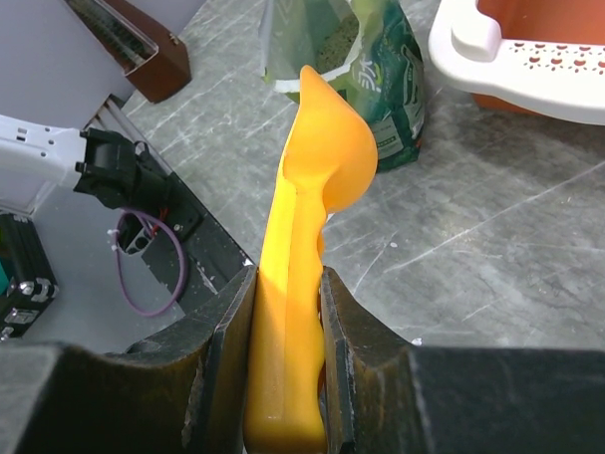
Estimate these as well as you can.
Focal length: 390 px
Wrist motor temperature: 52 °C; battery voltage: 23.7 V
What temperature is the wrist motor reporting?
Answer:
52 °C
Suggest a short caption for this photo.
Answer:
Gripper holding a yellow-orange scoop
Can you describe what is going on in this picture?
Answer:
A dark gripper holds up a yellow-orange plastic tool above a grey floor, with an open bag, a white and orange container and some robot hardware around it.
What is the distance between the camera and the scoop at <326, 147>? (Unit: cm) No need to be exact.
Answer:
18
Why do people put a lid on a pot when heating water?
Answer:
A lid traps heat and steam, so the water boils sooner and less energy is wasted.
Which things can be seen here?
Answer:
There is a yellow-orange scoop, black gripper fingers, an open green bag, a white and orange container, a purple cable and part of a white robot arm.
